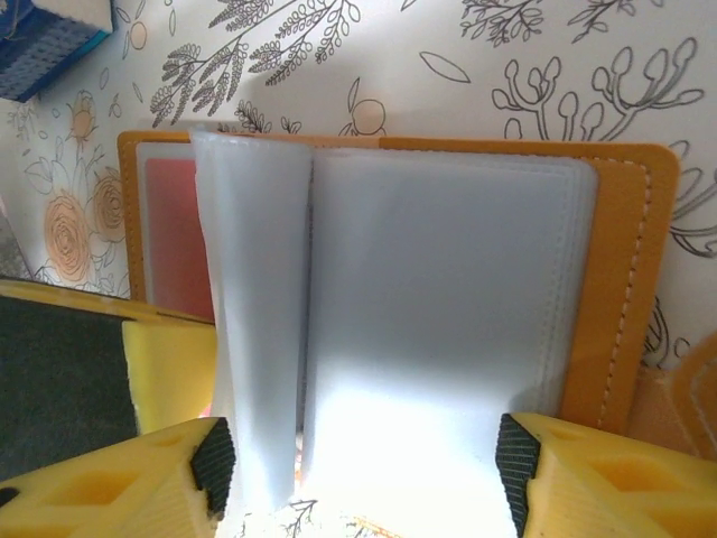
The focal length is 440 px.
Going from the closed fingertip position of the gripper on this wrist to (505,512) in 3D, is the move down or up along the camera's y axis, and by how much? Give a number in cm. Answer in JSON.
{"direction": "down", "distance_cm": 1.8}

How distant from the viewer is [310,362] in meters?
0.12

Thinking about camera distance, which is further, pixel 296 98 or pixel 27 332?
pixel 296 98

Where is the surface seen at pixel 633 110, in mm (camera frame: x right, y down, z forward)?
(51, -30, 81)

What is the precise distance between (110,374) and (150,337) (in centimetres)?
1.1

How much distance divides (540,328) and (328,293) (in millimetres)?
49

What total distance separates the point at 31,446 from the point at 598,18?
143mm

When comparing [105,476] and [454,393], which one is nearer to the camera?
[105,476]

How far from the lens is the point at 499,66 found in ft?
0.30

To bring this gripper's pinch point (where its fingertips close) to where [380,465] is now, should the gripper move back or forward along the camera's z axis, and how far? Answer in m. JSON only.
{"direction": "forward", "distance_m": 0.019}

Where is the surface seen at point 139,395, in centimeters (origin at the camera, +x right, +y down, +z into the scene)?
(-5.1, 2.9, 10.0)

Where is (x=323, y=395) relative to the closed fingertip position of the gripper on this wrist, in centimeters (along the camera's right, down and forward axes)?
(-1.1, -0.2, 2.3)

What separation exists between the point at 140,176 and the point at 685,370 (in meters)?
0.16

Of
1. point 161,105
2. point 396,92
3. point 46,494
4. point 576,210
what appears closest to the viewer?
point 46,494

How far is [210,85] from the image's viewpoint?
0.447 feet

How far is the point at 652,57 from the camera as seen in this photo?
7.8cm

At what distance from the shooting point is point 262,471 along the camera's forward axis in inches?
4.51

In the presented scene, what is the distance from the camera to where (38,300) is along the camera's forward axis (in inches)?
3.63

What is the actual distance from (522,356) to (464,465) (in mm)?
29

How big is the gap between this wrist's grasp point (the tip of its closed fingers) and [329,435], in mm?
28

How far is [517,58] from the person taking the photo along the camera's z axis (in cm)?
9.0

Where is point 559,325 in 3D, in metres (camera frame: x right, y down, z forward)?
(0.039, 0.011, 0.086)

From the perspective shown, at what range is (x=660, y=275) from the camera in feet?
0.27

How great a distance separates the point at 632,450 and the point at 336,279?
2.67 inches

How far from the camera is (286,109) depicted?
12.2cm

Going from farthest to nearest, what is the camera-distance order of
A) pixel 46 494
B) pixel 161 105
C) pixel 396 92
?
pixel 161 105 > pixel 396 92 > pixel 46 494

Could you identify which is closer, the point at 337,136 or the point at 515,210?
the point at 515,210
